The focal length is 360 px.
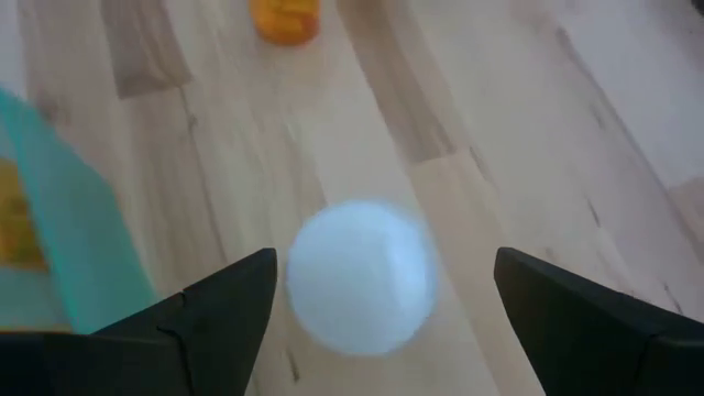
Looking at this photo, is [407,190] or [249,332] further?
[407,190]

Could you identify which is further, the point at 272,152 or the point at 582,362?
the point at 272,152

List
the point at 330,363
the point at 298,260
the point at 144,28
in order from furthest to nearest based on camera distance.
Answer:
1. the point at 144,28
2. the point at 330,363
3. the point at 298,260

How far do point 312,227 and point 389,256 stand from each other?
0.95 inches

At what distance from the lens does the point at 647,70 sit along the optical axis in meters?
0.215

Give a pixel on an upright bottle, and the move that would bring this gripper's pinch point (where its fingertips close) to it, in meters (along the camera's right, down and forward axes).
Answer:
(363,276), offset (-0.008, 0.003, -0.008)

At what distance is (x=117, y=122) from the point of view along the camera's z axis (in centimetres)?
18.5

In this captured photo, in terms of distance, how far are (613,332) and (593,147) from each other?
0.167 m

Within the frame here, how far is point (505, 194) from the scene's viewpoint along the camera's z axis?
18.5cm

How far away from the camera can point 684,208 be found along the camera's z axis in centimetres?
18.8

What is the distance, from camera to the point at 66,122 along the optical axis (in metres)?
0.183

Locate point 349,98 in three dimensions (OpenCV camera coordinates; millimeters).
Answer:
(-3, -56, 197)

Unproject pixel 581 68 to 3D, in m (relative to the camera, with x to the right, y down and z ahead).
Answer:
(0.137, -0.079, 0.213)

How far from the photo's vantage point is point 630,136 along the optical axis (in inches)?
7.88

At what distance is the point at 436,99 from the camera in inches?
7.88

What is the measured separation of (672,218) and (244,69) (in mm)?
244

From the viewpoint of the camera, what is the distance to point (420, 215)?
179 mm

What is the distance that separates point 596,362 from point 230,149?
170mm
